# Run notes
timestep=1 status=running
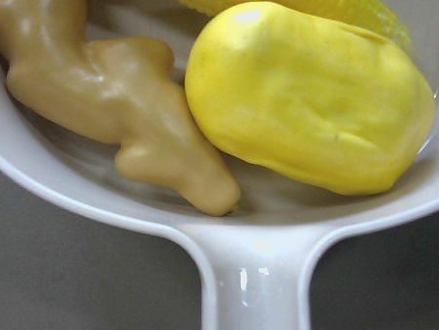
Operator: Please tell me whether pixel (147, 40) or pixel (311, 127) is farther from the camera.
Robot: pixel (147, 40)
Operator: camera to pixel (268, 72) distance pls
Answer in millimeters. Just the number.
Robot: 146
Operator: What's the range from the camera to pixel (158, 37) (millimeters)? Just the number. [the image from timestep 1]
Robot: 204
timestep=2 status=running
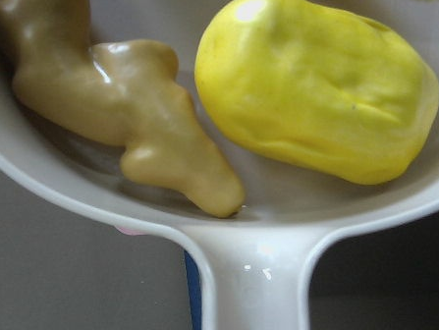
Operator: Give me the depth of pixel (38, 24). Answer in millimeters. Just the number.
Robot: 166
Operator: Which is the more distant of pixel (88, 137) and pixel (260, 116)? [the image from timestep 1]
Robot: pixel (88, 137)
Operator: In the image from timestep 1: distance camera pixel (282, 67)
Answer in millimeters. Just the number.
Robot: 147
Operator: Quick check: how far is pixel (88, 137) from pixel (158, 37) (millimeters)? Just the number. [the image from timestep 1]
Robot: 59
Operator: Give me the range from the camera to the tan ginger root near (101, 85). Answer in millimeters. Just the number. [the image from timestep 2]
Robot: 167
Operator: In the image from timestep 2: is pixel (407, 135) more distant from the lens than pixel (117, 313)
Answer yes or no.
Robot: No.
